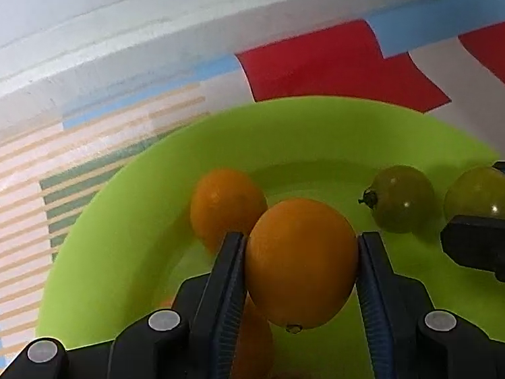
1. For a two-finger grasp, how wide is the dull green fruit @ x=401, y=199?
28 millimeters
2. Estimate the large orange @ x=300, y=247's real width, not how big it looks in the image.
29 millimeters
3. What's farther from the viewpoint: the dull green fruit @ x=401, y=199 or the large orange @ x=300, y=247?
the dull green fruit
4. If I'm looking through this camera, how far away is the smaller orange fruit @ x=225, y=202?
152 millimeters
